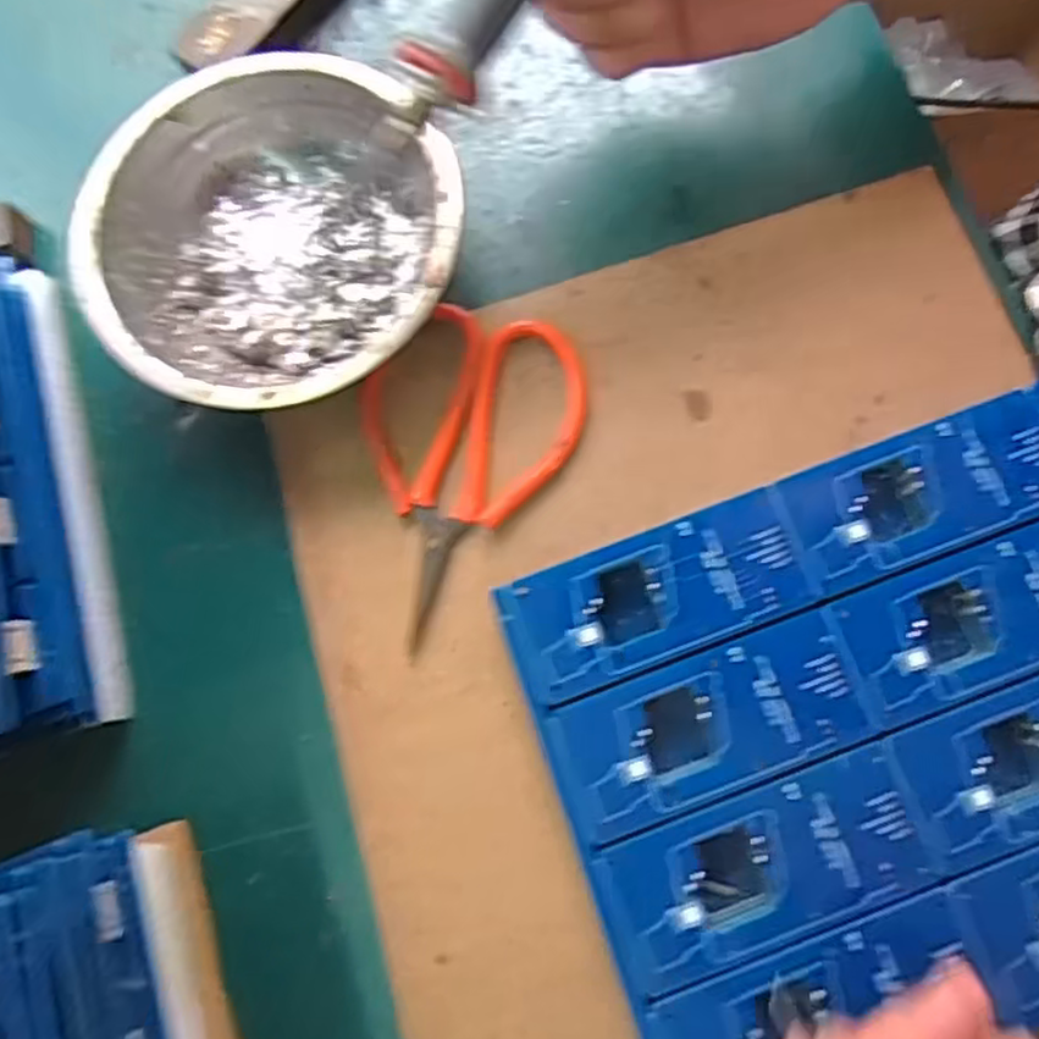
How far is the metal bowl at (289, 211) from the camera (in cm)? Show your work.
Endpoints: (66, 233), (463, 231)
Physical size ≈ 14.2 cm
Apparent size = √((463 - 66)² + (233 - 231)²) = 397 px
Focal length ≈ 840 px
Distance from the camera = focal length × physical size / apparent size = 840 × 14.2 / 397 = 30.0 cm
